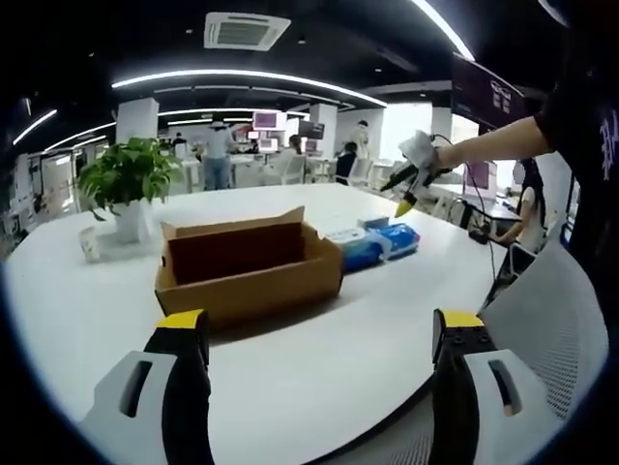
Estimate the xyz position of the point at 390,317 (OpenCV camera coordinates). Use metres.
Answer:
(0.120, 0.156, 0.305)

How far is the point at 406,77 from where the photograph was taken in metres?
3.562

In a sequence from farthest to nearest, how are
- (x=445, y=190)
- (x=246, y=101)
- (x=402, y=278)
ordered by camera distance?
1. (x=246, y=101)
2. (x=445, y=190)
3. (x=402, y=278)

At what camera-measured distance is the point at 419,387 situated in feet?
0.577

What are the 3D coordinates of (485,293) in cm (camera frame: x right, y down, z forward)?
(39.3, 16.2, 34.5)

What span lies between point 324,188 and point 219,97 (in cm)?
587.4

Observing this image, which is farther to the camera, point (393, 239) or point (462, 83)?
point (462, 83)

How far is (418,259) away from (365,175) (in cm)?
283.6

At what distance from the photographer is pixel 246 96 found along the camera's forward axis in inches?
202.27

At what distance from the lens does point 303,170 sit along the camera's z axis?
314.2 cm

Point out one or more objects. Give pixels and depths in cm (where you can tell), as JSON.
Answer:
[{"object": "white table", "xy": [338, 359], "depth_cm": 22.8}, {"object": "grey mesh chair", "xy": [556, 339]}, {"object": "potted green plant", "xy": [124, 184]}, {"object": "brown cardboard shoe box", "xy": [247, 267]}]

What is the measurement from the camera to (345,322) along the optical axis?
295mm

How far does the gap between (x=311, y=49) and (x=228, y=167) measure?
2.809 metres

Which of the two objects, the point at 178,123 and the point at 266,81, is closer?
the point at 266,81

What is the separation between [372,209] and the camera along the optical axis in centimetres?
89.9

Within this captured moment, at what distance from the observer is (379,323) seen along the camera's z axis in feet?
0.962

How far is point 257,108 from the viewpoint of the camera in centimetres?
592.3

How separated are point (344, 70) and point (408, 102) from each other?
86.12 inches
